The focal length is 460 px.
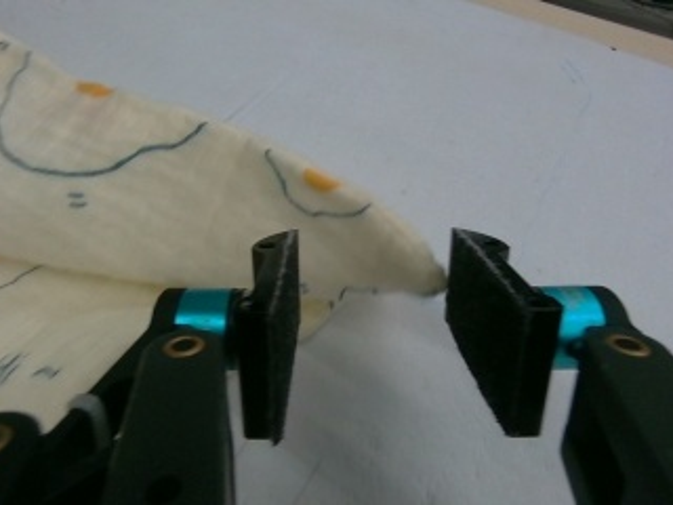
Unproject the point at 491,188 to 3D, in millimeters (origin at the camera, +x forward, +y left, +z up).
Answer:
(181, -61, 25)

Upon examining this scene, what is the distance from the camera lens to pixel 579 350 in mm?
71

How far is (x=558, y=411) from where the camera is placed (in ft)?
0.414

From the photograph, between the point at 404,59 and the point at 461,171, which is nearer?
the point at 461,171

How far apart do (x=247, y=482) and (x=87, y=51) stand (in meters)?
0.218

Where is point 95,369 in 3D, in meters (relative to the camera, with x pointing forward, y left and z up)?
(0.104, 0.055, -0.027)

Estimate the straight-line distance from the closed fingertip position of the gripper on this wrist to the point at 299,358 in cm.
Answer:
4.0

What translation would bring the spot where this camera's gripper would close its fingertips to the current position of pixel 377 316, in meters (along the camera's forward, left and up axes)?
(0.034, -0.006, -0.014)

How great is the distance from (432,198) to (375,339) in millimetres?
64

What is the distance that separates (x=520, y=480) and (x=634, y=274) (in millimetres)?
86

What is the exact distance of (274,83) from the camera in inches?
8.46

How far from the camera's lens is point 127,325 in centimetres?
11.5

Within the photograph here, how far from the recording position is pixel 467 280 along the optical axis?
0.093 metres

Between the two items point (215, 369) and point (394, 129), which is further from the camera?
point (394, 129)

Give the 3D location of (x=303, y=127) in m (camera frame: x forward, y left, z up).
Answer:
(0.197, 0.014, 0.054)

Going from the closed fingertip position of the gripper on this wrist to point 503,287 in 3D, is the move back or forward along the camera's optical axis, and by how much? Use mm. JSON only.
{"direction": "back", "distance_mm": 35}

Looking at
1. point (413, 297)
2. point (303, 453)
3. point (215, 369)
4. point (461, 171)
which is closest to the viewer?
point (215, 369)

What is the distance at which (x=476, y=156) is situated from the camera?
19.1 centimetres

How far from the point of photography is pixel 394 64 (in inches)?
8.96

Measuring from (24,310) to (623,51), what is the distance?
0.292 metres

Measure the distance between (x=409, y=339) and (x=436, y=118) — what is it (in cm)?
10.9

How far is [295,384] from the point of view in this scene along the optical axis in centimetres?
13.3

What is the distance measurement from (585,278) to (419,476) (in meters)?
0.089

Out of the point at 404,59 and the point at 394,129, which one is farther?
the point at 404,59

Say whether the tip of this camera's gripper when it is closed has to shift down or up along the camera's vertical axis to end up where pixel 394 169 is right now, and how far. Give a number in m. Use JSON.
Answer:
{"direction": "up", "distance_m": 0.040}

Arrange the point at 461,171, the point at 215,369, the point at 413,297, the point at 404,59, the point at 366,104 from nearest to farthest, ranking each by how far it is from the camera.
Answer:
1. the point at 215,369
2. the point at 413,297
3. the point at 461,171
4. the point at 366,104
5. the point at 404,59

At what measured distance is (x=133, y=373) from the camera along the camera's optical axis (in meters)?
0.066
